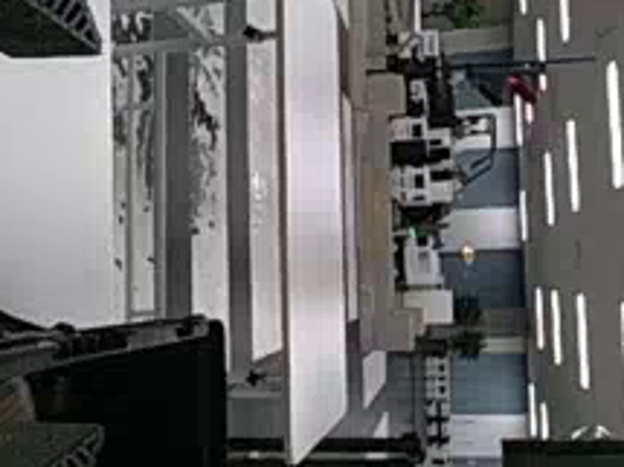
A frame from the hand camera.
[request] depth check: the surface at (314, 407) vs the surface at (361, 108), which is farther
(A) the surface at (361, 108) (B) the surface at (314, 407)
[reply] (A)
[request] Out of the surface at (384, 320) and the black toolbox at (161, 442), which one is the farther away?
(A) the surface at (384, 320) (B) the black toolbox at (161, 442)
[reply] (A)
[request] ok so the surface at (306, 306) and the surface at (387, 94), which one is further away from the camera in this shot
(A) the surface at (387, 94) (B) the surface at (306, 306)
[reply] (A)
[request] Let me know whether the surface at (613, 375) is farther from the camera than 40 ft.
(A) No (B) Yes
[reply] (A)
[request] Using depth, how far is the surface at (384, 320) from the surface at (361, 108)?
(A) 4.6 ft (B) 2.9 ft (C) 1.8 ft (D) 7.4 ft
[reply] (D)
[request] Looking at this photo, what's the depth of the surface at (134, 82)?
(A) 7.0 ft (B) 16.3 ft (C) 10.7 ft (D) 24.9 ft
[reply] (A)
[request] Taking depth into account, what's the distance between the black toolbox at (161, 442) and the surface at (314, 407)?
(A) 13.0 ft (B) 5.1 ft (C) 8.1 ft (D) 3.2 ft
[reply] (D)
